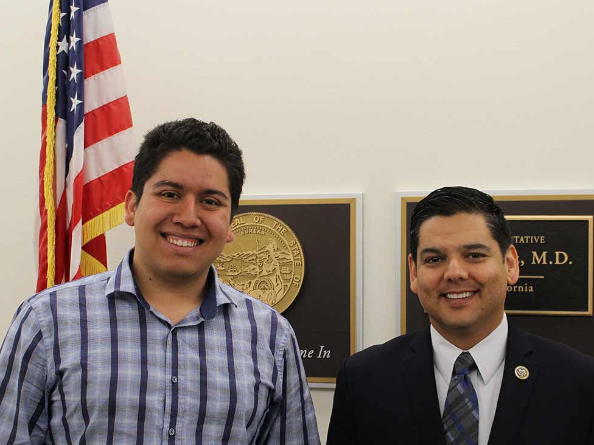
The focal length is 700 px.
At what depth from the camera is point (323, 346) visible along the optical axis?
2.30 m

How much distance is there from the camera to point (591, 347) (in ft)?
6.84

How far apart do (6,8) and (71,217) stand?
940 millimetres

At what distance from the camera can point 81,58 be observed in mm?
2292

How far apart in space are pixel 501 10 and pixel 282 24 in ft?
2.40

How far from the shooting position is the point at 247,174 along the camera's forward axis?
240cm

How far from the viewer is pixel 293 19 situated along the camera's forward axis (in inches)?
94.5

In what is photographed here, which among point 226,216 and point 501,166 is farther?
point 501,166

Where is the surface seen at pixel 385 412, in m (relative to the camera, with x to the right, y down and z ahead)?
(0.22, 0.46, 1.69)

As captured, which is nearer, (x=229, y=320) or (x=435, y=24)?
(x=229, y=320)

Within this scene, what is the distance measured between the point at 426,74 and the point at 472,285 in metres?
0.91

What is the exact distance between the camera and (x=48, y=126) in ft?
7.48

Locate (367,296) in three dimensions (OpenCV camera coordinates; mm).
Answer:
(233, 247, 2295)

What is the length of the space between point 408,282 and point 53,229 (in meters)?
1.14

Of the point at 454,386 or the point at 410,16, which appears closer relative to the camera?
the point at 454,386

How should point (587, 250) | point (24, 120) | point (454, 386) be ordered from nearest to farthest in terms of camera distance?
point (454, 386) → point (587, 250) → point (24, 120)

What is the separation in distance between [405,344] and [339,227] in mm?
611

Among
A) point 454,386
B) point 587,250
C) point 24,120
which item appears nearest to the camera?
point 454,386

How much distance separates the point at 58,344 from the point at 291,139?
1.09m

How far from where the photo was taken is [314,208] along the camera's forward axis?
2324mm

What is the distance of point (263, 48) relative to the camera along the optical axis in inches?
95.4

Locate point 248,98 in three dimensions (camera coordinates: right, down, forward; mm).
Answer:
(-165, -426, 2427)

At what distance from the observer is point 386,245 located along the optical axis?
229 centimetres
